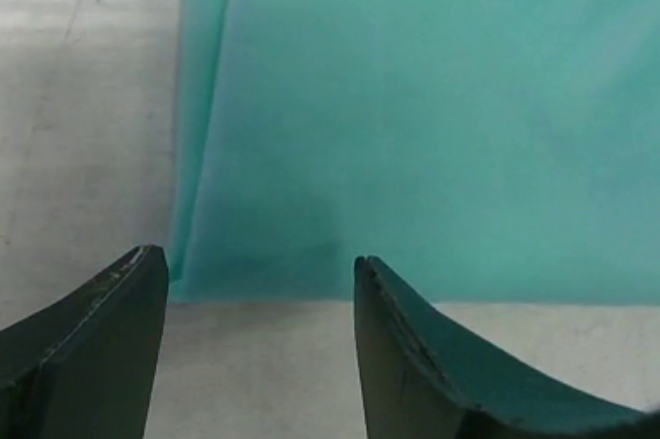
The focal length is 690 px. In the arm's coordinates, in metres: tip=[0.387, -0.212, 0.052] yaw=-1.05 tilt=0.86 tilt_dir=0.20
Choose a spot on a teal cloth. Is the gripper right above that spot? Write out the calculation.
Teal cloth: at (513, 13)
Spot straight below the gripper: (222, 247)
Offset right in the image: about 0.079 m
Offset up in the image: about 0.063 m
Image right, in the arm's axes = (cos(yaw), sin(yaw)) = (cos(-1.05), sin(-1.05)) = (0.498, -0.867)
Image up, in the arm's axes = (-sin(yaw), cos(yaw)) = (0.867, 0.498)
Move = offset right * image right + offset up * image up = 0.079 * (0.498, -0.867) + 0.063 * (0.867, 0.498) = (0.094, -0.037) m
New position = tip + move = (0.387, -0.212) + (0.094, -0.037) = (0.481, -0.249) m
Distance to move = sqrt(0.094^2 + (-0.037)^2) = 0.101 m
Lined up (within 0.02 m)? 0.101 >= 0.02, so no
